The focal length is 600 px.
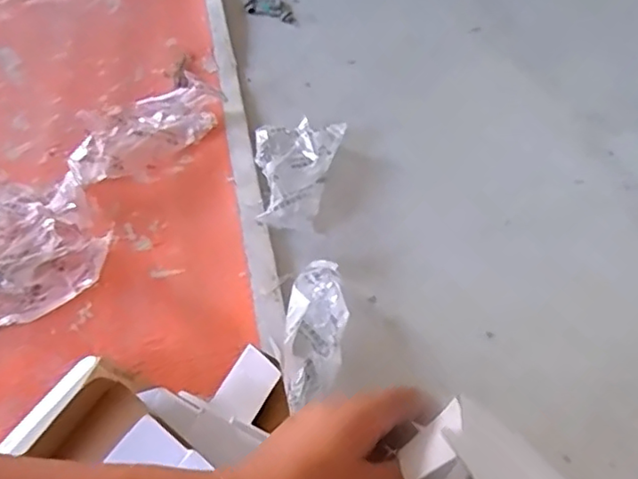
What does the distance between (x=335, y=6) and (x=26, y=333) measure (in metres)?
0.892

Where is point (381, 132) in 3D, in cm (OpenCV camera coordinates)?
(9.8, -16.8, 94.5)

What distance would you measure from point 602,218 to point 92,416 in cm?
66.5

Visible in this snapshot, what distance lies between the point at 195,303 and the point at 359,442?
46.0cm

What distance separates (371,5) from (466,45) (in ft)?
0.844

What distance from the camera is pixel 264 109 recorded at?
3.324 feet

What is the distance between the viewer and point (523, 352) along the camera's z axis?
2.207 ft

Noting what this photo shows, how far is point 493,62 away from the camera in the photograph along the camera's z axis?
1033mm

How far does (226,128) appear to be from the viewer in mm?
970

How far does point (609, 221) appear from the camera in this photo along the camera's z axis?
2.614 ft

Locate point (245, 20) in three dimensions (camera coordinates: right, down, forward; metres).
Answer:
(-0.152, -0.452, 1.246)

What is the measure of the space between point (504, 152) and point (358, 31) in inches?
16.99

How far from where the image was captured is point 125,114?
1.010 meters

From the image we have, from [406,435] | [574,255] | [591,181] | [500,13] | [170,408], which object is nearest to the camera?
[406,435]

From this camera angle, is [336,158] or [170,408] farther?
[336,158]

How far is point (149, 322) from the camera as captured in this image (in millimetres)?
717

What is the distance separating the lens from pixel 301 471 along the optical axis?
11.46 inches

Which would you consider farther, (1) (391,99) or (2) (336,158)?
(1) (391,99)

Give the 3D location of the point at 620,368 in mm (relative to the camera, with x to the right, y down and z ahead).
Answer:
(327, 139, 649)

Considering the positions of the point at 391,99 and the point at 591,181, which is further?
the point at 391,99

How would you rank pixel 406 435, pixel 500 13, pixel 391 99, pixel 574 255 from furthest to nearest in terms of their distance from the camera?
1. pixel 500 13
2. pixel 391 99
3. pixel 574 255
4. pixel 406 435

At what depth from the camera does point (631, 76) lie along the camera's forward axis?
95.3 centimetres

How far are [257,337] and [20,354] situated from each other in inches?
10.84
